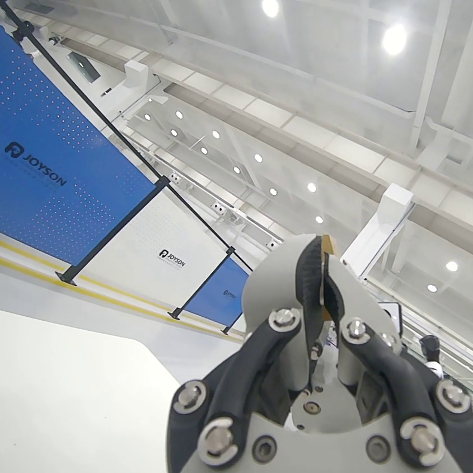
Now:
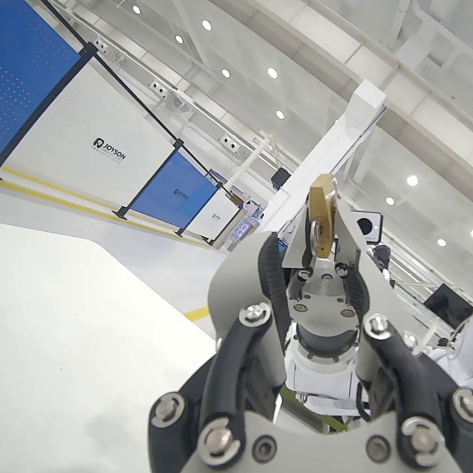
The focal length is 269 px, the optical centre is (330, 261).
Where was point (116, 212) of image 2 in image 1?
[170, 313]
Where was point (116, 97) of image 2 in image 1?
[182, 216]
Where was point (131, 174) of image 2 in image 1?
[188, 278]
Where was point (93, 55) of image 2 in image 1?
[166, 185]
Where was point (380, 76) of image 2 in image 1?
[406, 179]
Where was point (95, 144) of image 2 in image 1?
[161, 254]
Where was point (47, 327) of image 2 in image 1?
[74, 428]
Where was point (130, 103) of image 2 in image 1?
[193, 221]
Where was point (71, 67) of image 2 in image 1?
[147, 194]
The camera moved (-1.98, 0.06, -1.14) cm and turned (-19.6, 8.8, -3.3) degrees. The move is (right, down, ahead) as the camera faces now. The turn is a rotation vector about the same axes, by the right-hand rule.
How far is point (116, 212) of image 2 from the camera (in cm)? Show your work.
In image 1: (170, 313)
Lens distortion: too large to triangulate
Estimated depth ~ 290.9 cm
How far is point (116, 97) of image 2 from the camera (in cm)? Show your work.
In image 1: (182, 216)
Lens distortion: too large to triangulate
Estimated depth ~ 210.1 cm
